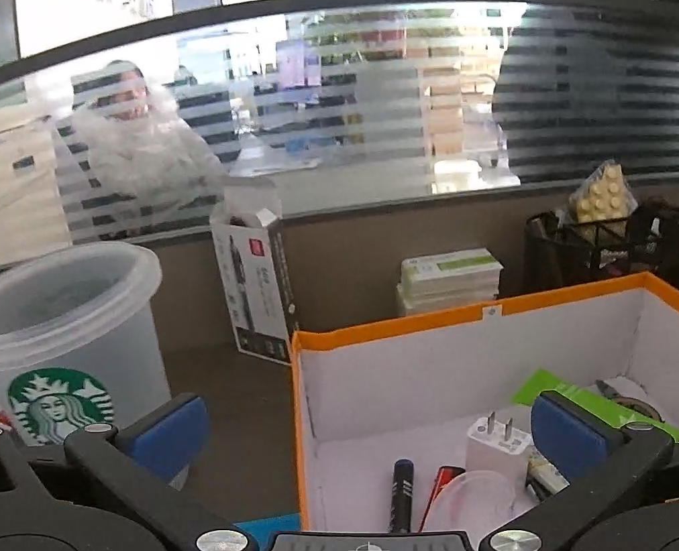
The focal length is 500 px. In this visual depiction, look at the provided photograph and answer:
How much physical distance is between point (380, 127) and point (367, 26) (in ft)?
0.337

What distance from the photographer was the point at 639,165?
1.684 feet

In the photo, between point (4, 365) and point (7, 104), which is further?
point (7, 104)

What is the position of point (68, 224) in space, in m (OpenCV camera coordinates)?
(-0.297, -0.055, 0.488)

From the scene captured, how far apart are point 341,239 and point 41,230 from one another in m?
0.336

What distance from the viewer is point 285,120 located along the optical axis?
47.0 centimetres

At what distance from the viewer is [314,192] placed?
0.501 metres

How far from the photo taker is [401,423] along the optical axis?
38.3cm

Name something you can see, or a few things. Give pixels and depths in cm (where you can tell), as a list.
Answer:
- tall carton (255,282): 46.2 cm
- white plug adapter (494,442): 28.5 cm
- orange-rimmed white box (477,313): 34.8 cm
- green tube (543,381)
- dark pen (401,493): 31.1 cm

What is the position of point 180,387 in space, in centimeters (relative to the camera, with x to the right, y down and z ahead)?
(-16.2, 11.3, 48.0)

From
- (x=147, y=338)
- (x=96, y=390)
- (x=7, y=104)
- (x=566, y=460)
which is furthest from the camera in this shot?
(x=7, y=104)

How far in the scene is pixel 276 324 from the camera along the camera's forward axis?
474 millimetres

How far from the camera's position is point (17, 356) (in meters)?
0.234

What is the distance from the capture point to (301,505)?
0.206m

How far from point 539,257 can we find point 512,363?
145 millimetres

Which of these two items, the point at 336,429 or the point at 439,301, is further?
the point at 439,301

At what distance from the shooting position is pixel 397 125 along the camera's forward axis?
1.578 ft

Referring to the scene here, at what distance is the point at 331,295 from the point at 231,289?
10.9cm
